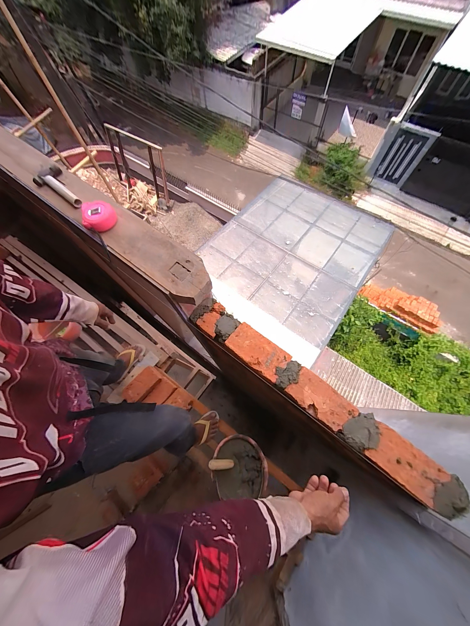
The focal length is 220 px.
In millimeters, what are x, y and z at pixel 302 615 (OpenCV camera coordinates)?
(230, 1029, 742)

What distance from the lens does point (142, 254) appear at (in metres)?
0.590

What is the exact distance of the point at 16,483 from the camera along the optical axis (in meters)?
0.204

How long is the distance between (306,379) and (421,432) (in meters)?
0.497

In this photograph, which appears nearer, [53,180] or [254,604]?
[53,180]

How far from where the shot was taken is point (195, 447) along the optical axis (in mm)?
1126

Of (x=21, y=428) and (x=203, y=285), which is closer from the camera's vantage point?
(x=21, y=428)

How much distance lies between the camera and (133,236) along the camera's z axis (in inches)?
24.10

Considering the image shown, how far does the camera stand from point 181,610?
0.813 feet

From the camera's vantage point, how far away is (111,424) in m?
0.532

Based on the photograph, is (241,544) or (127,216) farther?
(127,216)

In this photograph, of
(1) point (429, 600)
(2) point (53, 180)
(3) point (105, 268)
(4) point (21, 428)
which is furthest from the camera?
(3) point (105, 268)

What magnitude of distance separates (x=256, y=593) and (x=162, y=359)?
118.7 centimetres

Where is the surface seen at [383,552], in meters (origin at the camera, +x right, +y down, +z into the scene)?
(0.430, 0.692, 0.630)

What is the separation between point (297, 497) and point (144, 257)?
0.638 metres

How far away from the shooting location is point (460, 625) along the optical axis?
0.409m

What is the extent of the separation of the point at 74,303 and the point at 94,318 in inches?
2.31

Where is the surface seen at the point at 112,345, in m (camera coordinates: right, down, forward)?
(-0.780, 0.206, 1.387)

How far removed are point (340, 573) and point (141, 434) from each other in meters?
0.809

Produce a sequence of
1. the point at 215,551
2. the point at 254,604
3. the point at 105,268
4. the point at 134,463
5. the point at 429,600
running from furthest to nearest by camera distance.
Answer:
1. the point at 134,463
2. the point at 105,268
3. the point at 254,604
4. the point at 429,600
5. the point at 215,551

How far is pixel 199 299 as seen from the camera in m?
0.572

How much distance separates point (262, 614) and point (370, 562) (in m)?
0.675

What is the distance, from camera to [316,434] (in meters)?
2.165
